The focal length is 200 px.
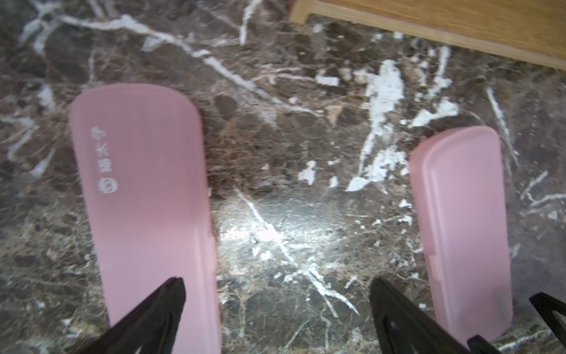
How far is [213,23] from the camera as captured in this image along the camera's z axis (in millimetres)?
137

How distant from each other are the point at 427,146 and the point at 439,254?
0.093 metres

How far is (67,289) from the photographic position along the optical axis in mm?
151

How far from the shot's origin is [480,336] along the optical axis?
0.187m

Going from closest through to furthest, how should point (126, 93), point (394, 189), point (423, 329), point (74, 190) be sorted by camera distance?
point (423, 329) < point (126, 93) < point (74, 190) < point (394, 189)

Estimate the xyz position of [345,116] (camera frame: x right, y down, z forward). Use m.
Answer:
(0.056, -0.046, 0.161)

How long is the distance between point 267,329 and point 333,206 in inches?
4.88

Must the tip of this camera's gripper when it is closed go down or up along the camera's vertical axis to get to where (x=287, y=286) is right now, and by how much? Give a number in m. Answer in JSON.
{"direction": "down", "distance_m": 0.043}

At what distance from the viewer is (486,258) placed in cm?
18.9

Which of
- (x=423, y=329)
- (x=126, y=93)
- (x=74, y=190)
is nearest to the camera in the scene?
(x=423, y=329)

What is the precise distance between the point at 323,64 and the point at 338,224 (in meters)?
0.124

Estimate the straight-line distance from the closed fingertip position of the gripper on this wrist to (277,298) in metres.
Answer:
0.100

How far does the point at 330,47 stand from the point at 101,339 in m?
0.190

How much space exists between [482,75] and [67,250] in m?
0.363

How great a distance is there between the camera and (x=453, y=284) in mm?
186

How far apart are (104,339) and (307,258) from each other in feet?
0.471

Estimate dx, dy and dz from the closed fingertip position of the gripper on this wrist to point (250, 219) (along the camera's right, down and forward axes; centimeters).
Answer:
(-2.2, -1.7, 6.8)

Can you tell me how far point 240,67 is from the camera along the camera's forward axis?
144 millimetres

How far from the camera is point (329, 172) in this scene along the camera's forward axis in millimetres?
166

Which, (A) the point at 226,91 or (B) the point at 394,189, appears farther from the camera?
(B) the point at 394,189

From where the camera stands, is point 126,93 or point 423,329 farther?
point 126,93

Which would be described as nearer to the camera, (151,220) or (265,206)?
(151,220)

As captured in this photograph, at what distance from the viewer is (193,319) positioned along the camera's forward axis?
0.149 meters

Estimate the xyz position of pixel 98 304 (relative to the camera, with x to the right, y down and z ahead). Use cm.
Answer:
(-14.1, 9.5, 15.7)

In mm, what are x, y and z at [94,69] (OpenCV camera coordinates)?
(-120, -66, 131)

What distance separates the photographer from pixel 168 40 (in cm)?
13.4

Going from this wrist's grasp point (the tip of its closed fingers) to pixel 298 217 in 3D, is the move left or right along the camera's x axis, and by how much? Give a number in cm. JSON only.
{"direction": "right", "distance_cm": 1.8}
